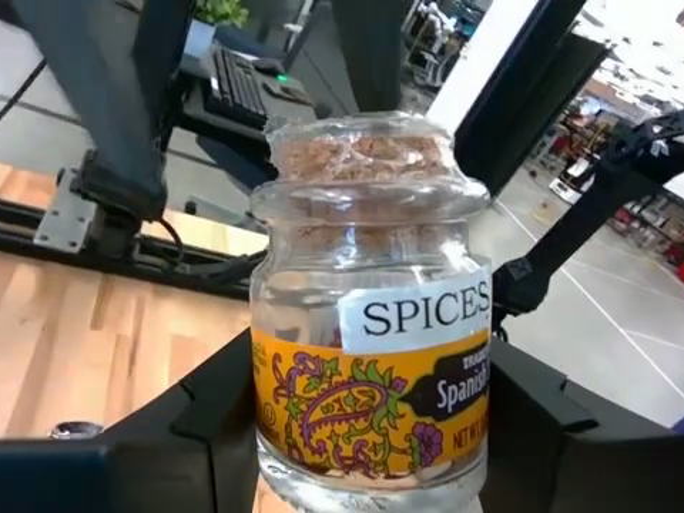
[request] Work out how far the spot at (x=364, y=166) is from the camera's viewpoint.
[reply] 7 cm.
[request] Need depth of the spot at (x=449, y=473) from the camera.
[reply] 7 cm.
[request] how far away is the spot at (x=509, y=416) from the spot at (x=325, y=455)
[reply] 3 cm.
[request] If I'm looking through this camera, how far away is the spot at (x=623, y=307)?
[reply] 399 cm.
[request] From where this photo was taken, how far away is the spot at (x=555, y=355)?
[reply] 279 cm.
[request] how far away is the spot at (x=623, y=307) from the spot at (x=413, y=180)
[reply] 459 cm.
